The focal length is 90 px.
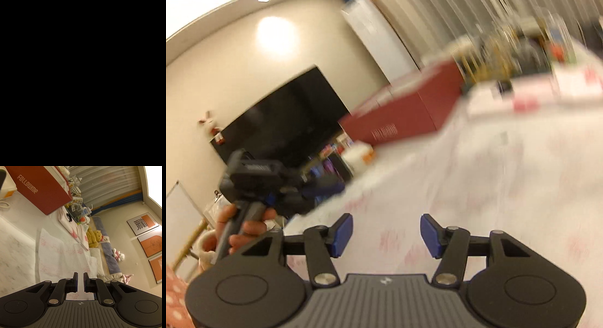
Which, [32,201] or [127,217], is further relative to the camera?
[127,217]

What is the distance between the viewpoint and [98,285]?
0.273 feet

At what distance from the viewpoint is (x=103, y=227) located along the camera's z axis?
2.063m

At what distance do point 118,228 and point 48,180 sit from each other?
2149 mm

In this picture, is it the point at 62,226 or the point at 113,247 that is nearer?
the point at 62,226

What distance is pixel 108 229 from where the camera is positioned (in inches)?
86.34

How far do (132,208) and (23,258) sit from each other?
2.736m

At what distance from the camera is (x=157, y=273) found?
124.5 cm

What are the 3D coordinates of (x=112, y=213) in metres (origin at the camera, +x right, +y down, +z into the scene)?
(0.866, -0.935, 2.371)

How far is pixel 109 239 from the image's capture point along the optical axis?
2.049 meters

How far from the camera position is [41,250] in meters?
0.222

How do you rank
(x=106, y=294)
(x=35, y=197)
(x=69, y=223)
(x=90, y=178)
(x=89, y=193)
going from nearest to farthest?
(x=106, y=294) → (x=35, y=197) → (x=69, y=223) → (x=90, y=178) → (x=89, y=193)

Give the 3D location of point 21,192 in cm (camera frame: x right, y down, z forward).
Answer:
(-17.5, -16.6, 19.8)

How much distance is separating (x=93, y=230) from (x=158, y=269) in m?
1.572

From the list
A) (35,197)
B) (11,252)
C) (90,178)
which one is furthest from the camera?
(90,178)

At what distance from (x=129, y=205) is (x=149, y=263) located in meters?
1.723

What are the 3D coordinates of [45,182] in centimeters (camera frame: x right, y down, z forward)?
(-9.8, -18.1, 20.0)

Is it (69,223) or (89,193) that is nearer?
(69,223)

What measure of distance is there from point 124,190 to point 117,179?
0.407 m

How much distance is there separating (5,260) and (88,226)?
1.605 m

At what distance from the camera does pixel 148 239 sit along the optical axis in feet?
5.255

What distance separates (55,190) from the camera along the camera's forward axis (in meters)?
0.229

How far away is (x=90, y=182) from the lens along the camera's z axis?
6.023ft
